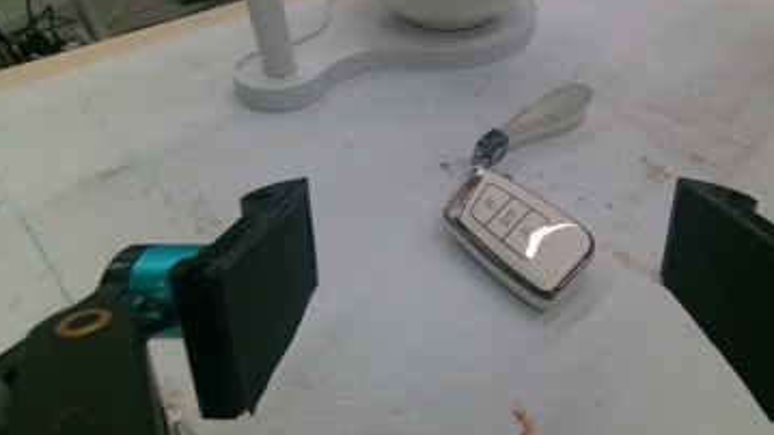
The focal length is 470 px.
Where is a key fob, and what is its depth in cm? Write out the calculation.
Position in the image: (516, 233)
Edge pixels: (457, 193), (572, 277)
Apparent size = √((572 - 457)² + (277 - 193)²) = 142 px
Actual size ≈ 6.3 cm
Depth = focal length · actual size / apparent size = 470 · 6.3 / 142 = 20.9 cm
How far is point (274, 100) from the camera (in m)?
0.285
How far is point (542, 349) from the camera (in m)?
0.183
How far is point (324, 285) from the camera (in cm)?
20.1
